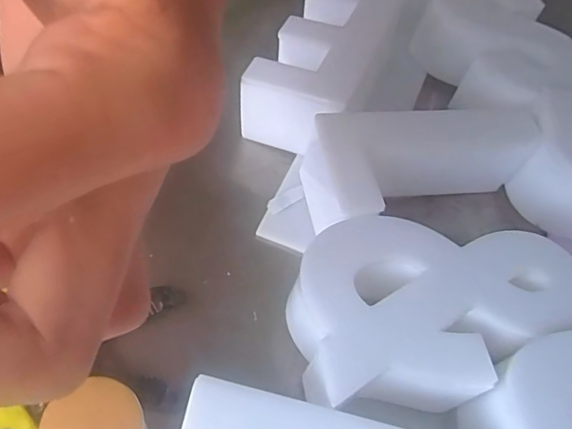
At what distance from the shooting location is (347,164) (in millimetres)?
235

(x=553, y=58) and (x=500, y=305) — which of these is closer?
(x=500, y=305)

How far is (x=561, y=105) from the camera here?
0.915 feet

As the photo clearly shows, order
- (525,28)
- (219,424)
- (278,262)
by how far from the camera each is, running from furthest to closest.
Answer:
(525,28) → (278,262) → (219,424)

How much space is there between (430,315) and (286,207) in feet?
0.308

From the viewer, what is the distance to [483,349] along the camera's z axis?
0.195 metres

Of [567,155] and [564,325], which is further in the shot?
[567,155]

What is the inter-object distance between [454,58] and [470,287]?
0.550 ft

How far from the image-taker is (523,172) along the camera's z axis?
0.923 feet

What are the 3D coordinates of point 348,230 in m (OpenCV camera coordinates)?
(0.025, 0.007, 0.217)

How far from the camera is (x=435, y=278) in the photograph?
209 mm

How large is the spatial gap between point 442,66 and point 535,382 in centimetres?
20.9

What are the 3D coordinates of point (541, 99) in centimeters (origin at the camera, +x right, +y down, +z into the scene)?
(12.9, -5.9, 28.1)

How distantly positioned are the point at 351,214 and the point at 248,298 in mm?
62

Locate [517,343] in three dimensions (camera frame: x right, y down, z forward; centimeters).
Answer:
(8.5, 4.8, 20.2)

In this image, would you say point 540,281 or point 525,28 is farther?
point 525,28

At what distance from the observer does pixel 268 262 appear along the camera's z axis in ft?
0.803

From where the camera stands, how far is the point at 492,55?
12.08 inches

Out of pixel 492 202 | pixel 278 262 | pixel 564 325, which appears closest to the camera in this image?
pixel 564 325

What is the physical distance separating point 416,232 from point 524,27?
0.182 m

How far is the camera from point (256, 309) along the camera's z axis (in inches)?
9.25

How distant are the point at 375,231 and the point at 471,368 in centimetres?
6.3

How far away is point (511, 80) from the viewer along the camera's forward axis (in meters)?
0.292
